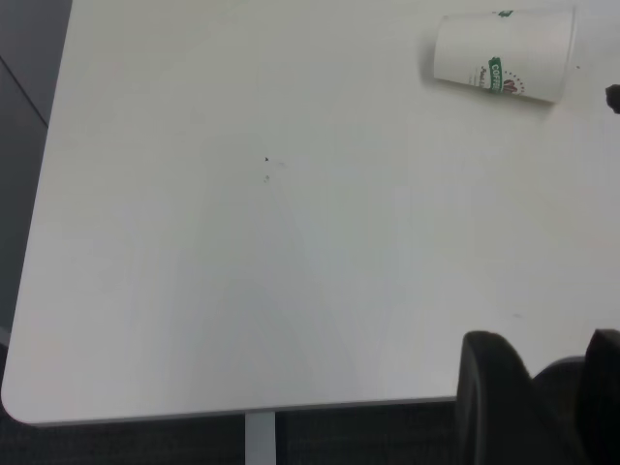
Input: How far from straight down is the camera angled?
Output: ~27°
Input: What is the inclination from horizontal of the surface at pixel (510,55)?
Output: ~87°
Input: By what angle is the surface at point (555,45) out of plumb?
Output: ~27°
